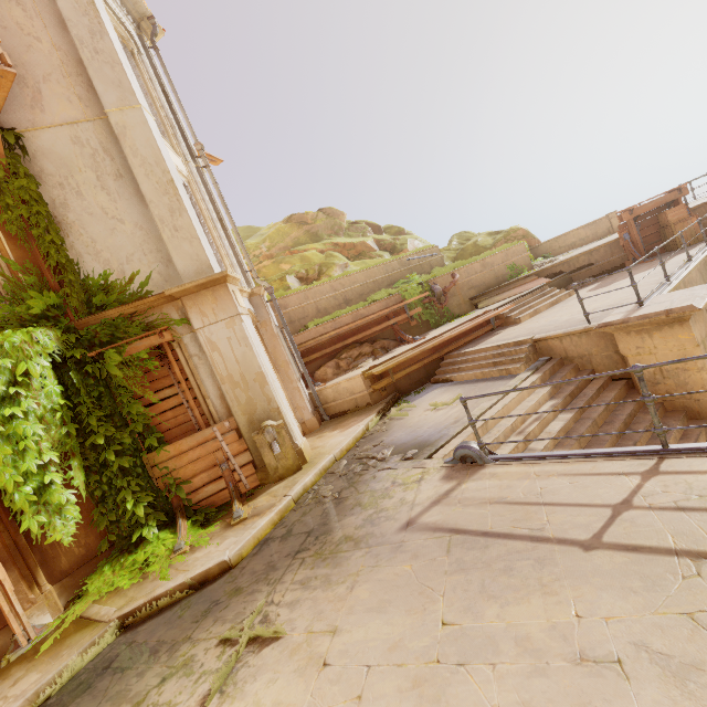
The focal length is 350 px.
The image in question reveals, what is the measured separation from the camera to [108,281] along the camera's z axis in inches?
282

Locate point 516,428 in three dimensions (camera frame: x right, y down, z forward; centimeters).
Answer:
(313, 143, 678)

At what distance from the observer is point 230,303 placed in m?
7.62

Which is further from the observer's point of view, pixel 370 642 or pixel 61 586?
pixel 61 586

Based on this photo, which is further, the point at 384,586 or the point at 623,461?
the point at 623,461

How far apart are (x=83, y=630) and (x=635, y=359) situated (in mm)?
10306

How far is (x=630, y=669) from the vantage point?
7.02 feet

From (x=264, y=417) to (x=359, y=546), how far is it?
3.97 meters

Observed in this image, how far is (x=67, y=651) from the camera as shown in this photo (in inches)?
178

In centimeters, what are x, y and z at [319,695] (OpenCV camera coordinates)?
(-26, 269, 278)

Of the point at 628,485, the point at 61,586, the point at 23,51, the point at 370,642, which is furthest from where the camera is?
the point at 23,51

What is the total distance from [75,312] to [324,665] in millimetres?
7295

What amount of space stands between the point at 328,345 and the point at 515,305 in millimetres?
7020

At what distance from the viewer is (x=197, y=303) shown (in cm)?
742

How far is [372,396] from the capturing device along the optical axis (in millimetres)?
10625

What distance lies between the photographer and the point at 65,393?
20.9 feet

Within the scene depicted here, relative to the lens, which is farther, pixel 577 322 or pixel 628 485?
pixel 577 322

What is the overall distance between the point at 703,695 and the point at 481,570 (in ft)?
5.17

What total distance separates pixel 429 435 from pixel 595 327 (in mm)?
4075

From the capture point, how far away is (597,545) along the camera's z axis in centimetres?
307

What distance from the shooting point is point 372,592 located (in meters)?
3.60

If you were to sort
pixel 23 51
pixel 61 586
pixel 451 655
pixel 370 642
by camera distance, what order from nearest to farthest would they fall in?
pixel 451 655 → pixel 370 642 → pixel 61 586 → pixel 23 51

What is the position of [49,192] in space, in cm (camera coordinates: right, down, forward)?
(-600, -317, 697)
